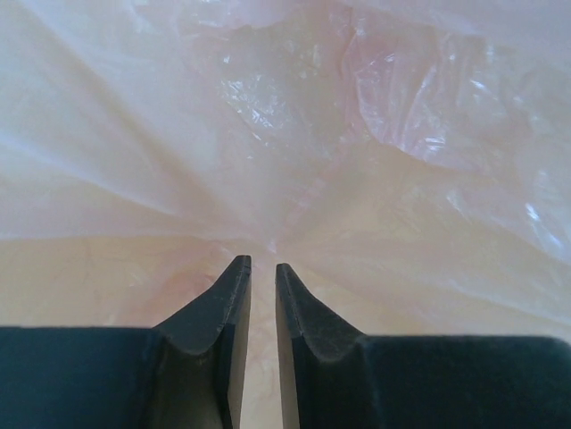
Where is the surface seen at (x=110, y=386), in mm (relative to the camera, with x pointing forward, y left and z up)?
(30, 14, -14)

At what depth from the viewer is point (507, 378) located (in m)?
0.033

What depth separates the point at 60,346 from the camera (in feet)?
0.105

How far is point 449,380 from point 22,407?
0.113 ft

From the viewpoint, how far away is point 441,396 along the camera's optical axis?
0.103 feet

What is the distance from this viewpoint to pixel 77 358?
0.031 m

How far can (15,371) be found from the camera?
30 mm

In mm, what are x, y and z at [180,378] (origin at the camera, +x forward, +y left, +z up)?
(44, 12, -19)

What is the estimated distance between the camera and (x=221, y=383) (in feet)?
0.216

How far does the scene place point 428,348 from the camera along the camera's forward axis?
0.112ft

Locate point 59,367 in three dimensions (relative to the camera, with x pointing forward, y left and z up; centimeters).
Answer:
(3.1, 1.9, -1.3)

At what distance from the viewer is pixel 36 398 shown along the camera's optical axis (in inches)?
1.15

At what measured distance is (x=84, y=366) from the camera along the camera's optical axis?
31 millimetres
